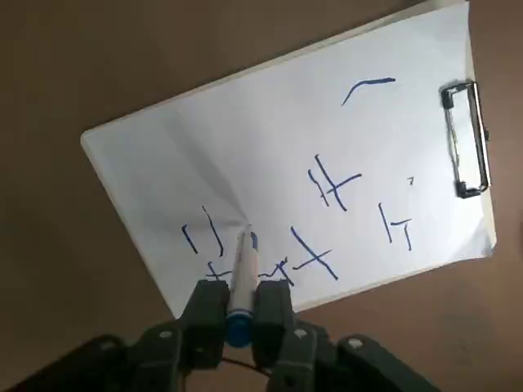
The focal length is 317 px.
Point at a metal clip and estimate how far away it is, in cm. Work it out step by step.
Pixel: (467, 139)
Edge pixels: (457, 81), (476, 196)
Apparent size = sqrt((476 - 457)^2 + (196 - 81)^2) = 117 px
Physical size: about 9.7 cm
Depth = focal length * physical size / apparent size = 317 * 9.7 / 117 = 26.3 cm
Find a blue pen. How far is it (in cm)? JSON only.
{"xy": [242, 273], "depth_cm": 15.9}
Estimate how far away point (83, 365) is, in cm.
8.6
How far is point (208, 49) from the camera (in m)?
0.234
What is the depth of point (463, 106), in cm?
24.8
